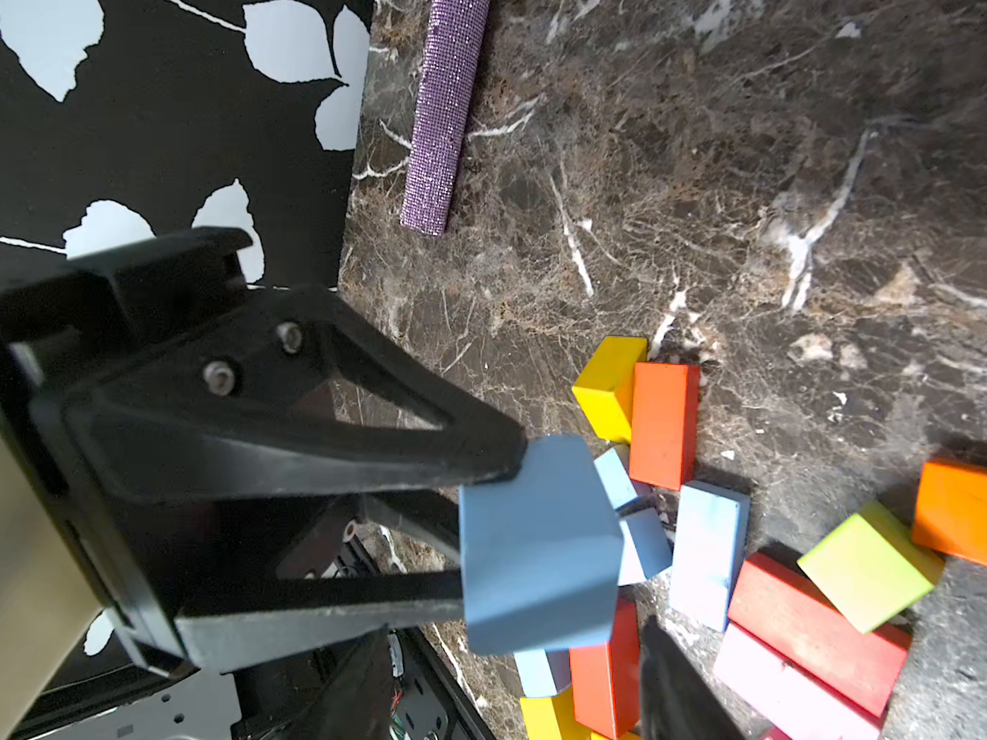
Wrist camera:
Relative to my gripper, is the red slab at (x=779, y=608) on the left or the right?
My answer: right.
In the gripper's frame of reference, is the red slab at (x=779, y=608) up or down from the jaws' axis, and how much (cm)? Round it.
Move 9 cm down.
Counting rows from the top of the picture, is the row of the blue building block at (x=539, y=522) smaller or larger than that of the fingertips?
The row number is smaller for the blue building block at (x=539, y=522).
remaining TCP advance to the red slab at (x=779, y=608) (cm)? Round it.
8 cm.
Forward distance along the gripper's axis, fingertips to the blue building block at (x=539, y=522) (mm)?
About 6 mm.
